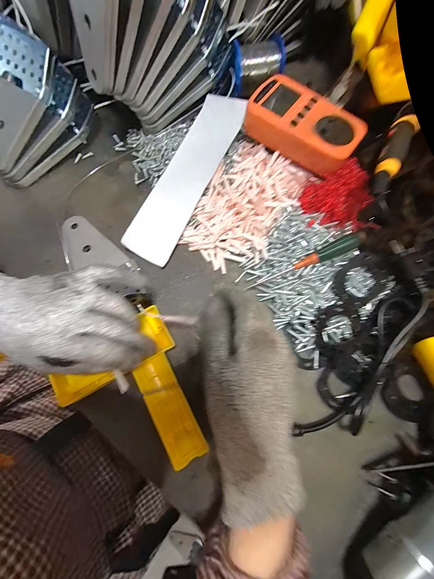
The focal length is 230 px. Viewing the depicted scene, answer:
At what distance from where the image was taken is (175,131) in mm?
305

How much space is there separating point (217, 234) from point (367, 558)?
337 mm

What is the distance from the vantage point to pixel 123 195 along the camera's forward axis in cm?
29.8

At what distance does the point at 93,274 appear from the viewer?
195 millimetres

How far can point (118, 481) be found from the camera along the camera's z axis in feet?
1.090

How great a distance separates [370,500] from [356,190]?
31.7 cm

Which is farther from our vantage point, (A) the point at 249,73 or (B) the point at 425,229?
(A) the point at 249,73

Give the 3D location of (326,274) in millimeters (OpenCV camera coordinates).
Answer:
(123, -17, 260)

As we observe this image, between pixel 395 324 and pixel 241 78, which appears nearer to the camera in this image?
pixel 395 324

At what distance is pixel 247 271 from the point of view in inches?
10.91

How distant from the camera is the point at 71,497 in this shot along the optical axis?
277mm

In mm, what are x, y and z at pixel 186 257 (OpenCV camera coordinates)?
(-37, -39, 283)

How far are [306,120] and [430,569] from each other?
40.8cm

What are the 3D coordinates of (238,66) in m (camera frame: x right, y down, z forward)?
(0.026, -0.279, 0.291)

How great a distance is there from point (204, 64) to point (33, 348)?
0.338 metres

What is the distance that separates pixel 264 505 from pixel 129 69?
0.380m

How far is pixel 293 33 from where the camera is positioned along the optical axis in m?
0.327

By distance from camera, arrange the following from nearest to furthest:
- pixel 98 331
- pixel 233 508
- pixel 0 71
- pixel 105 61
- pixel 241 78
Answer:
pixel 233 508 → pixel 98 331 → pixel 105 61 → pixel 0 71 → pixel 241 78

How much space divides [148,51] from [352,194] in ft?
0.823

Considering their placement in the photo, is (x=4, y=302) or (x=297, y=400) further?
(x=297, y=400)

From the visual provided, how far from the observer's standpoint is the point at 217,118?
284 mm

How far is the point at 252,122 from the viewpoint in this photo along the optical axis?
0.271 m

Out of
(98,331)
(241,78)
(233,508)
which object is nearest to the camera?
(233,508)
